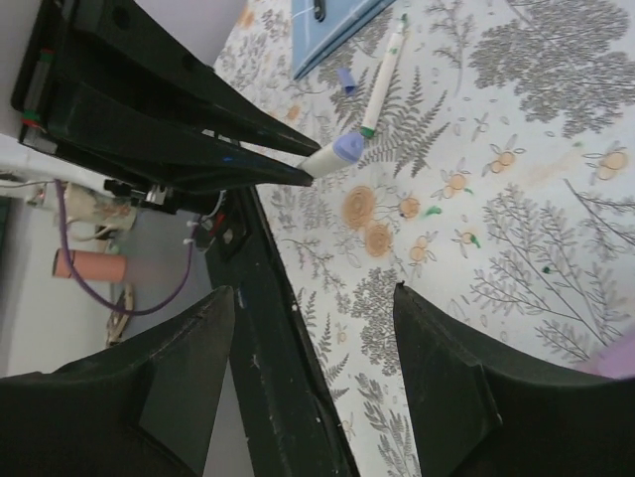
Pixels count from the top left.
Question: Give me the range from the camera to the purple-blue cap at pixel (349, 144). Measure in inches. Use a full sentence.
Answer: The range from the camera to the purple-blue cap at pixel (349, 144) is 6.2 inches.

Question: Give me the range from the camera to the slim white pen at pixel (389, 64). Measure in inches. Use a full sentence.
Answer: The range from the camera to the slim white pen at pixel (389, 64) is 13.5 inches.

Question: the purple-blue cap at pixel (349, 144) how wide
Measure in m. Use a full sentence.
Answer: For the purple-blue cap at pixel (349, 144), the width is 0.012 meters.

